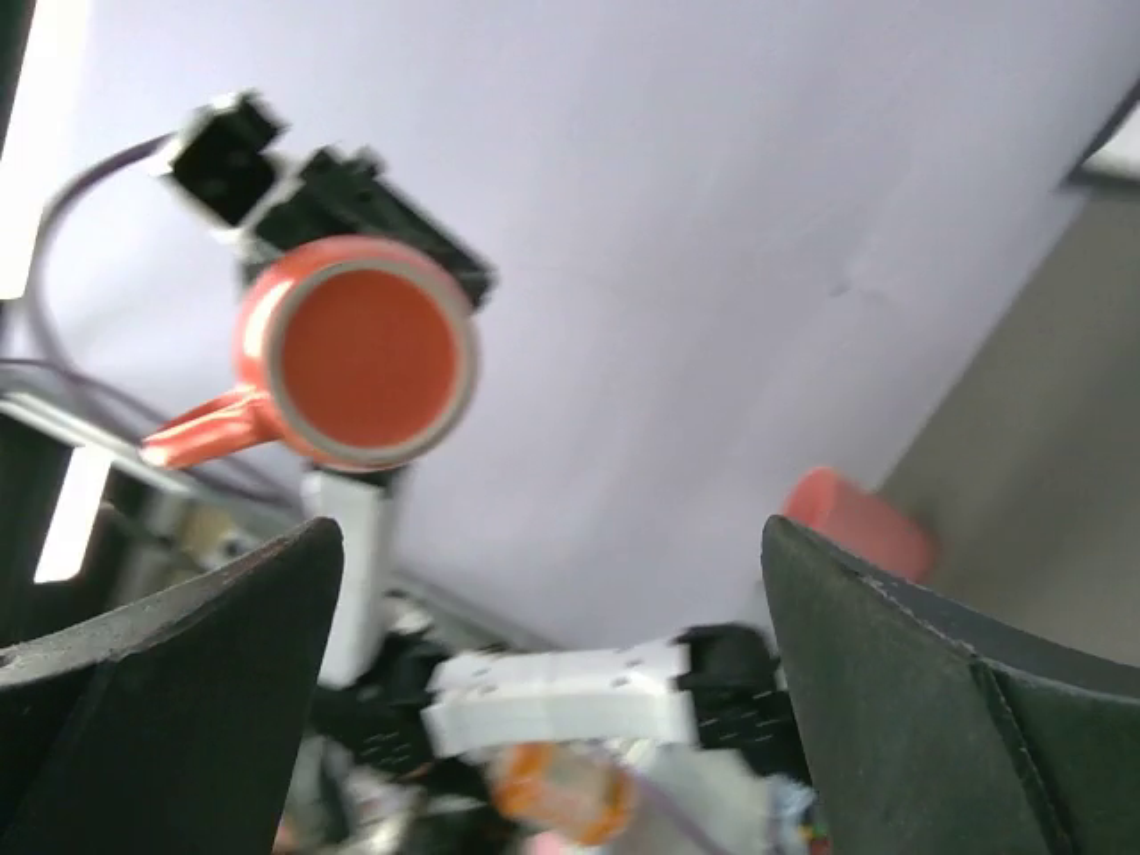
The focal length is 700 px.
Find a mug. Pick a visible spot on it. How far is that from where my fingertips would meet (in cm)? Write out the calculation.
Where the fingertips would meet: at (552, 528), depth ~ 14.9 cm
Mug: at (353, 339), depth ~ 18.8 cm
Forward = object depth - fingertip depth = 18.8 - 14.9 = 3.9 cm
Right of the fingertips ~ -5.5 cm
Down from the fingertips ~ -4.5 cm
Total distance = sqrt(forward**2 + right**2 + down**2) = sqrt(3.9**2 + (-5.5)**2 + (-4.5)**2) = 8.1 cm
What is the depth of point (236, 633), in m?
0.099
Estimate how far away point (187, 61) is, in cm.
70.3
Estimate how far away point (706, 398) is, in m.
0.773
